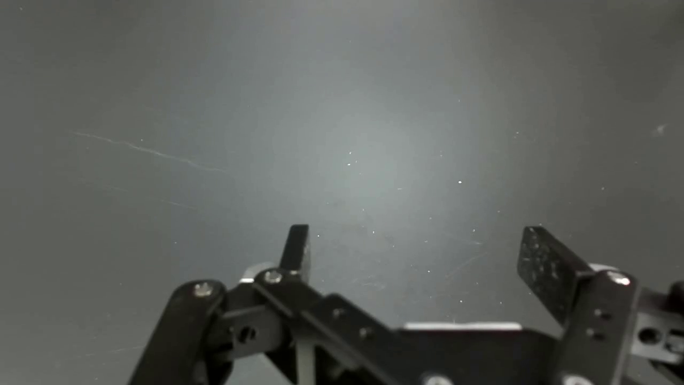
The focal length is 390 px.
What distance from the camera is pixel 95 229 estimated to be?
458 mm

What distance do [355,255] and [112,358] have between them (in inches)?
13.58

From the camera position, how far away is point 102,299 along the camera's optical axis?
47.9cm

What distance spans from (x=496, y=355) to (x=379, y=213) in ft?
1.135

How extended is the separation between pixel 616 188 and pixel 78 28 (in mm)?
568

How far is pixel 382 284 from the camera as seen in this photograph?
466 mm

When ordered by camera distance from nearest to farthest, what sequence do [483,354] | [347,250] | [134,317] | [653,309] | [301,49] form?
[483,354], [653,309], [301,49], [347,250], [134,317]

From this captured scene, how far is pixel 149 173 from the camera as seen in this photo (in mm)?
437

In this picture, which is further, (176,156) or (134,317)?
(134,317)

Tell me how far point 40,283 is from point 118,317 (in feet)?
0.338

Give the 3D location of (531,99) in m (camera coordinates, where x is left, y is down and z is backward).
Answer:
(-0.181, -0.091, -0.378)

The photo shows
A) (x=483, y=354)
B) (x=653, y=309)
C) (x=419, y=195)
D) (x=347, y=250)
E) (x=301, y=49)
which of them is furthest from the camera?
(x=347, y=250)

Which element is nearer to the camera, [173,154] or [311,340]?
[311,340]

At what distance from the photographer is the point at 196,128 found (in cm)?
41.9

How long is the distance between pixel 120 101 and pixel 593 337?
18.04 inches

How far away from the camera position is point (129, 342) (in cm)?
49.5

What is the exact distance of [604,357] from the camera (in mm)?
77

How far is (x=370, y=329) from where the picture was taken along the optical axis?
0.087 metres

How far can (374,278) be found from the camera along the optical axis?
463 mm

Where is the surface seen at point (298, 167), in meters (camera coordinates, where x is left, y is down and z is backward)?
(0.049, -0.030, -0.423)

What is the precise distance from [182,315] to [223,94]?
34.5 cm

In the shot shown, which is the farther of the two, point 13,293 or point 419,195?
point 13,293

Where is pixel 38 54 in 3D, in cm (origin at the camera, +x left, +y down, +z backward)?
(31.7, -14.5, -40.7)
